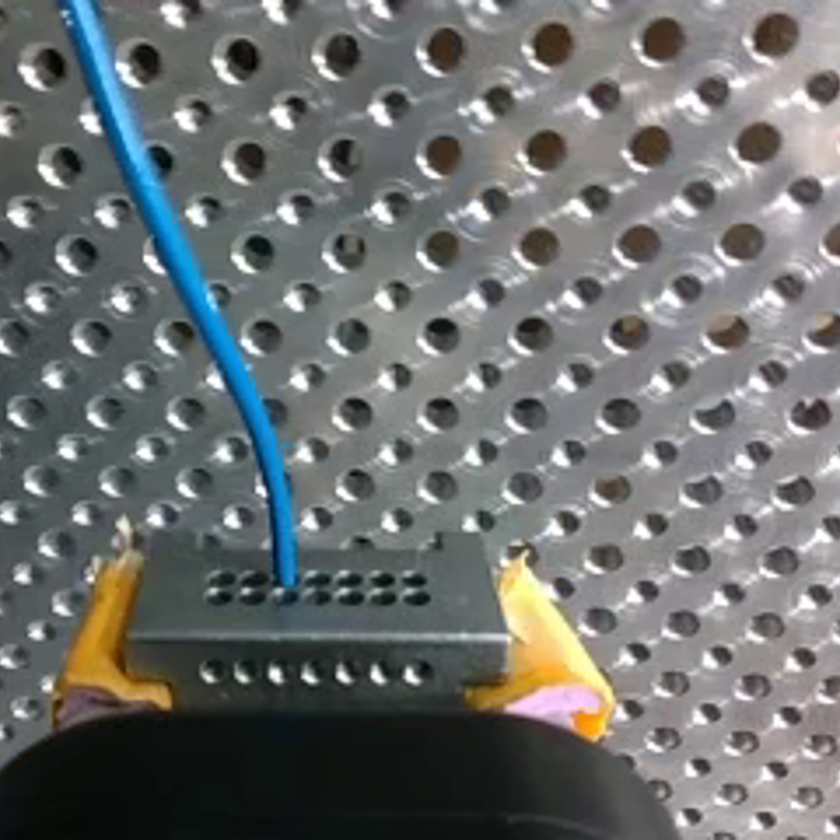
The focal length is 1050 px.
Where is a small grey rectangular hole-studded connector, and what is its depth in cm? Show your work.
Location: (383, 638)
Endpoints: (134, 619), (505, 624)
Apparent size = √((505 - 134)² + (624 - 619)²) = 371 px
Real size ≈ 4.0 cm
Depth = focal length × real size / apparent size = 1050 × 4.0 / 371 = 11.3 cm
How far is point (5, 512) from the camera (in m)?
0.28
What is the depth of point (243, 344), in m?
0.24
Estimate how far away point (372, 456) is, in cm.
25.2
